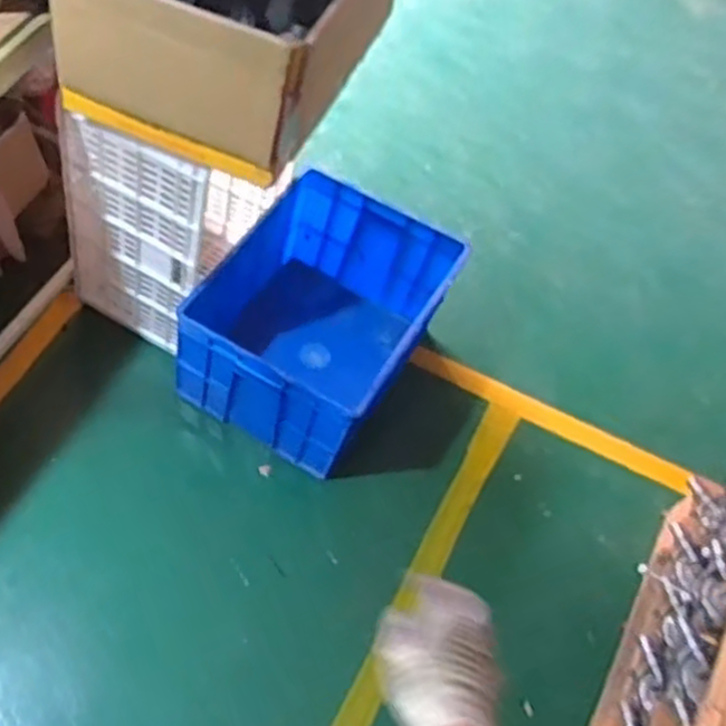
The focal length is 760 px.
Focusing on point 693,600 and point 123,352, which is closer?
point 693,600

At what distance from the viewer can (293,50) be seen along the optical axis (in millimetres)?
1109

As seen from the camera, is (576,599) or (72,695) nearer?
(72,695)

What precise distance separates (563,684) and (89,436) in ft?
3.479

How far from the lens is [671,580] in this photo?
1525 millimetres

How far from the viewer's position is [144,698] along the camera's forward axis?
128.8 centimetres

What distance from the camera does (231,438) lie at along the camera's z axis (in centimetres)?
166.7

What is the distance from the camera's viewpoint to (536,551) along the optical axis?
5.464 ft

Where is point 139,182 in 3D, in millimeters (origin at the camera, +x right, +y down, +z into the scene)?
(-419, -330, 1411)

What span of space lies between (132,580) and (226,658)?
0.794ft

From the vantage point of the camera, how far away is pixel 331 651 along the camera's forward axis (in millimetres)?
1407

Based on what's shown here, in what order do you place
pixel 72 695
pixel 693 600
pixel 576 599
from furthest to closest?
pixel 576 599 → pixel 693 600 → pixel 72 695

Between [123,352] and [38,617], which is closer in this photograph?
[38,617]

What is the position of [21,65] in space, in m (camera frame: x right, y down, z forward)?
(-0.586, -0.507, 1.287)

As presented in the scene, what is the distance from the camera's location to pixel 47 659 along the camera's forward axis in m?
1.297

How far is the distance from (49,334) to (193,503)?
0.524 m

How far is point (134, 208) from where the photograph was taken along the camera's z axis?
1.462 meters

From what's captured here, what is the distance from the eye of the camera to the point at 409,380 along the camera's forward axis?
6.461ft

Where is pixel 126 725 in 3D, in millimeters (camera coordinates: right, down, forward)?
(-424, 661, 1262)

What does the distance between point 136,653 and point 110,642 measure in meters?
0.058

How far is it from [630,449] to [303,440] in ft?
2.589

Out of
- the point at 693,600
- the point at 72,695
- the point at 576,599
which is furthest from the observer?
the point at 576,599

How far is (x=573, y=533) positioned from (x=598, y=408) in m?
0.371
